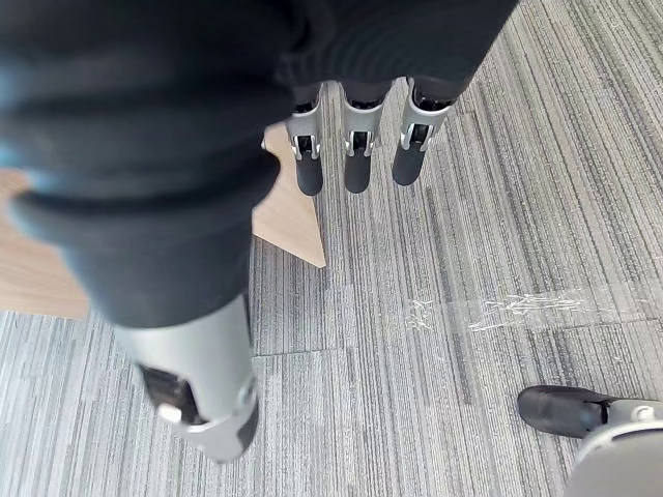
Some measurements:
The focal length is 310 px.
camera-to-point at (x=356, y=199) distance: 75.2 centimeters
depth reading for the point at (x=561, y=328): 49.4 centimeters
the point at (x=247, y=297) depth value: 6.9 centimeters
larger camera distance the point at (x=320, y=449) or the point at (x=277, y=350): the point at (x=277, y=350)
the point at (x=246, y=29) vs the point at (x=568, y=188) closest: the point at (x=246, y=29)
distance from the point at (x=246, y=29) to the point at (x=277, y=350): 74.8 centimeters
